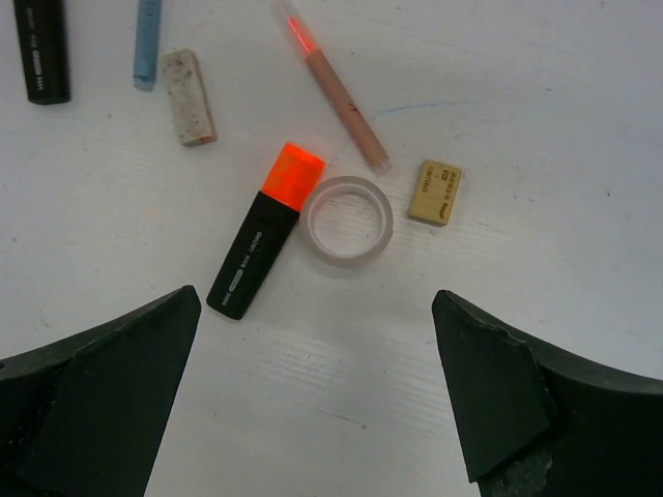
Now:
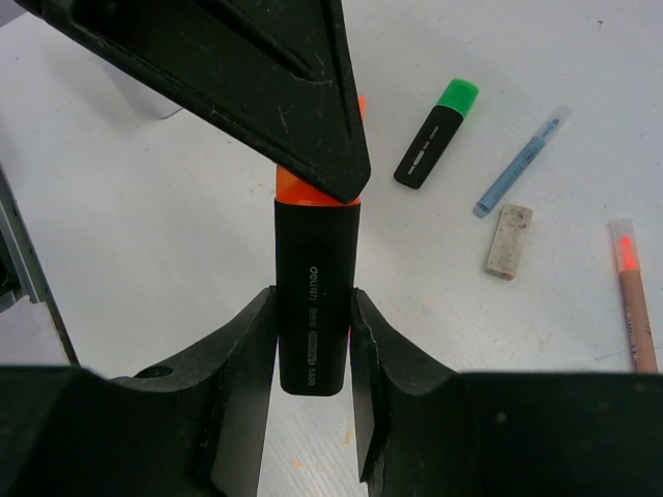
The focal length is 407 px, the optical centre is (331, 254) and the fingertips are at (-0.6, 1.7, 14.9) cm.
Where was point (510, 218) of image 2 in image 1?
[172, 74]
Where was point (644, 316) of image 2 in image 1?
[344, 94]
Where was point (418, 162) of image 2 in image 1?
[39, 68]
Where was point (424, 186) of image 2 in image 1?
[75, 91]
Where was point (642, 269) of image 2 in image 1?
[322, 44]
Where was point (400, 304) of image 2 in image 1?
[133, 236]
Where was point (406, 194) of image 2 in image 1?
[62, 112]
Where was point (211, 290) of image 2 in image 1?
out of view
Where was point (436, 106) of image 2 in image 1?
out of view
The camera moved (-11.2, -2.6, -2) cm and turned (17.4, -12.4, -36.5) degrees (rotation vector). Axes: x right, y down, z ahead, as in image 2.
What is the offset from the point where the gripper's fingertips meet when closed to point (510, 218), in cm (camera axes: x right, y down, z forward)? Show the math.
Same point in image 1: (172, 74)
Lens distortion: small
With the camera's turn undone = (172, 74) rotated by (-17.4, 12.4, 36.5) degrees = (356, 179)
Parallax in x = 356 − 510 = -154 px
Pixels from centre = 356 − 331 = 25 px
Depth = (focal length × move right − pixels from centre × move ahead) / parallax = (407 × (-11.2) − 25 × (-2)) / (-154) = (-4558.4 − (-50)) / (-154) = -4508.4 / (-154) = 29.3 cm
Right of the camera = (x − centre x) × depth / focal length = (510 − 331) × 29.3 / 407 = 12.9 cm
Down from the camera = (y − centre y) × depth / focal length = (218 − 254) × 29.3 / 407 = -2.6 cm
From the fingertips = (right, down, depth) − fingertips = (12.9, -2.6, 29.3) − (-0.6, 1.7, 14.9) = (13.5, -4.3, 14.4) cm
Between the fingers? no
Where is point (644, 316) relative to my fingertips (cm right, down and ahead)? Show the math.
Same point in image 1: (344, 94)
Lens distortion: small
With the camera's turn undone = (344, 94) rotated by (-17.4, 12.4, 36.5) degrees = (481, 279)
Parallax in x = 481 − 644 = -163 px
Pixels from centre = 481 − 331 = 150 px
Depth = (focal length × move right − pixels from centre × move ahead) / parallax = (407 × (-11.2) − 150 × (-2)) / (-163) = (-4558.4 − (-300)) / (-163) = -4258.4 / (-163) = 26.1 cm
Right of the camera ≈ 20.4 cm
Down from the camera ≈ 4.0 cm
From the fingertips = (right, down, depth) − fingertips = (20.4, 4.0, 26.1) − (-0.6, 1.7, 14.9) = (21.0, 2.3, 11.2) cm
Between the fingers? no
